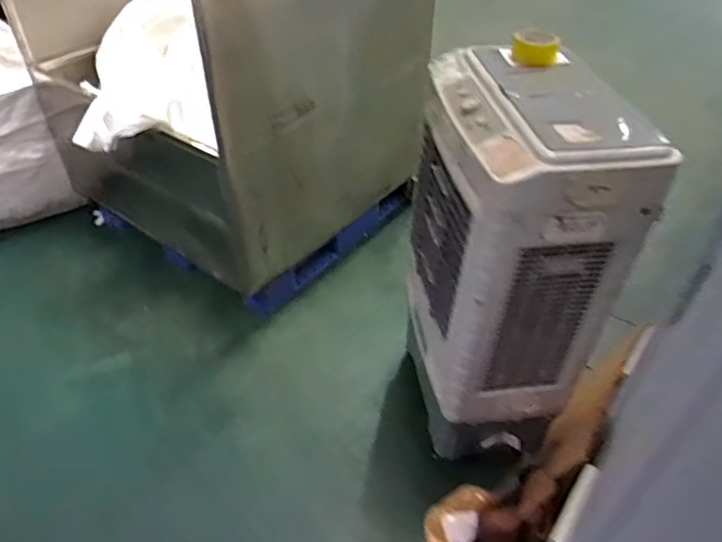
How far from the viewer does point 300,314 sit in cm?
234.4

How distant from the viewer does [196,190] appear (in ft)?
6.38

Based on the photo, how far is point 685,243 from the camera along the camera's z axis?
1.20 meters

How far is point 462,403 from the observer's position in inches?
57.75

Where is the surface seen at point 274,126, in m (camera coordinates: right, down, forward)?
(-0.292, -0.491, 1.913)

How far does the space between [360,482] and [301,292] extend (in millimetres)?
900

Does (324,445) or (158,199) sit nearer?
(324,445)

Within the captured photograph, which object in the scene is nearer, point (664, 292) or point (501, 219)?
point (501, 219)

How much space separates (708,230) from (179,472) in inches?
62.46

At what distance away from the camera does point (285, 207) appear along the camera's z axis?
2191 millimetres

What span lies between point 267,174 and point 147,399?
895 mm

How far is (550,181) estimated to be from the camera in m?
1.03

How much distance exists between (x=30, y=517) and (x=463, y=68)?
1.69 meters

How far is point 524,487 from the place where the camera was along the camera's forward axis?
1229 millimetres

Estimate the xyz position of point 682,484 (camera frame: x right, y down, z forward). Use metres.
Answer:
(0.401, 0.266, 0.701)

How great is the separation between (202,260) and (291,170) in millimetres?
498

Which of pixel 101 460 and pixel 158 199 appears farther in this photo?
pixel 158 199

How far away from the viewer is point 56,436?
1760mm

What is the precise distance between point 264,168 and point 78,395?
3.253 feet

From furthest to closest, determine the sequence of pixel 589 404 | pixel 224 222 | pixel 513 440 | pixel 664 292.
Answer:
pixel 224 222, pixel 513 440, pixel 589 404, pixel 664 292

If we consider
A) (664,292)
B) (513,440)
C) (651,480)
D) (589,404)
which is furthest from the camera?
(513,440)

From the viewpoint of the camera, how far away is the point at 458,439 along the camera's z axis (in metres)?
1.66

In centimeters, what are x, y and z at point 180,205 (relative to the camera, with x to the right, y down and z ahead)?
(-65.1, -23.8, 203.5)
